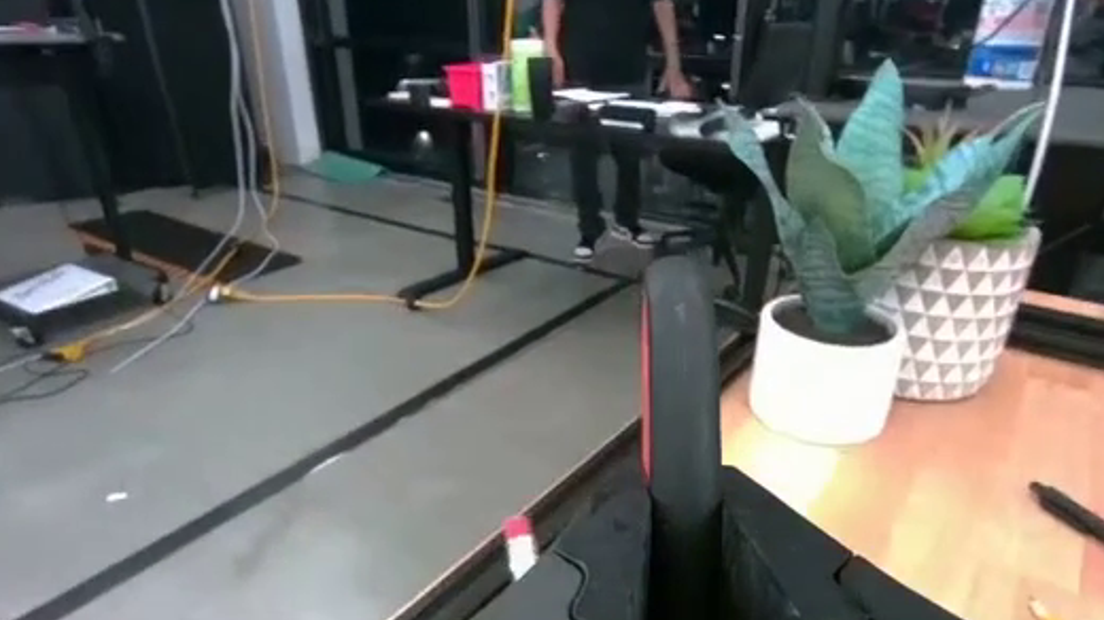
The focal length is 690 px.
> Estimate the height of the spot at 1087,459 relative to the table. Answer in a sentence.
It's 0.0 centimeters up.
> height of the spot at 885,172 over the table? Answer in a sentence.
Its height is 16.4 centimeters.
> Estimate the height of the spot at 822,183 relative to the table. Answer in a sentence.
It's 17.3 centimeters up.
